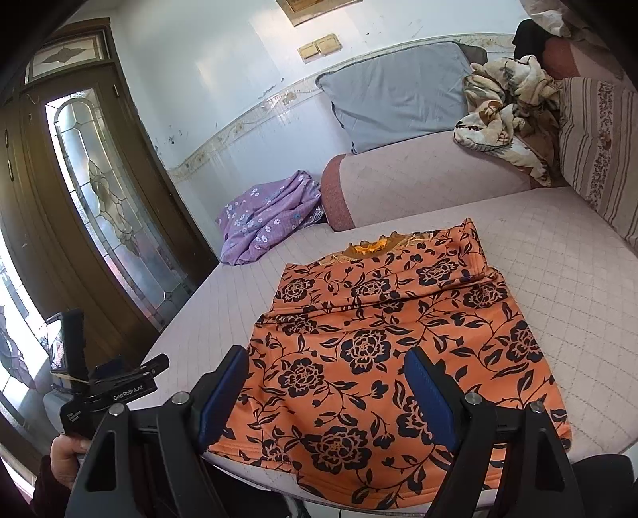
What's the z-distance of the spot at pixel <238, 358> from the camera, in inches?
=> 4.0
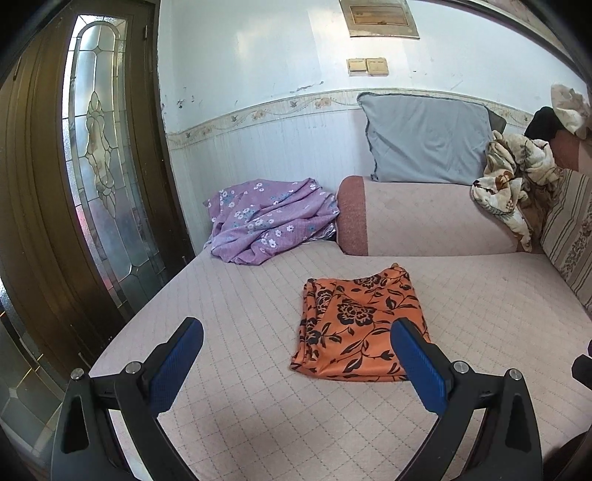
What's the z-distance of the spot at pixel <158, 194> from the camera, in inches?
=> 38.3
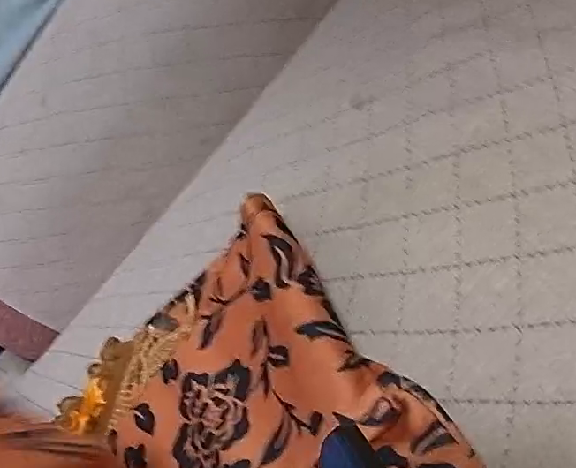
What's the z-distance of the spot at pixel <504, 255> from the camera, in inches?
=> 9.9
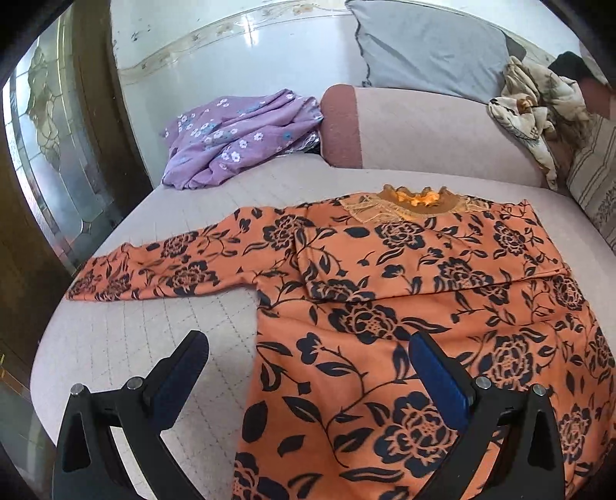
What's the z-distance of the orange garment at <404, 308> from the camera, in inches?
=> 8.4
